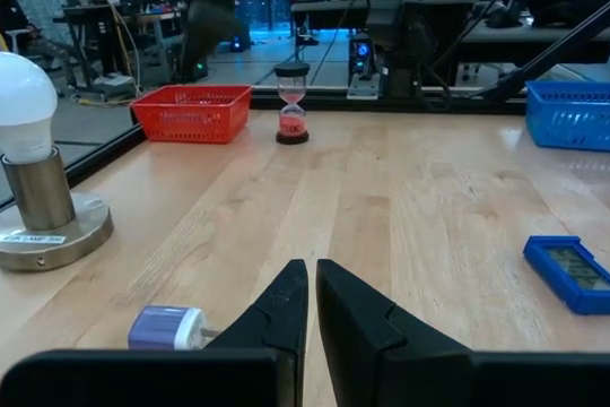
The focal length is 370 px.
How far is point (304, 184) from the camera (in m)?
0.40
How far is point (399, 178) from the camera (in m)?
0.40
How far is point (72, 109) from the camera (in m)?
3.83
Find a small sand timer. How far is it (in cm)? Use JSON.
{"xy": [292, 71], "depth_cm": 45.7}
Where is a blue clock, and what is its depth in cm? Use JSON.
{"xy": [595, 294], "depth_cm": 21.8}
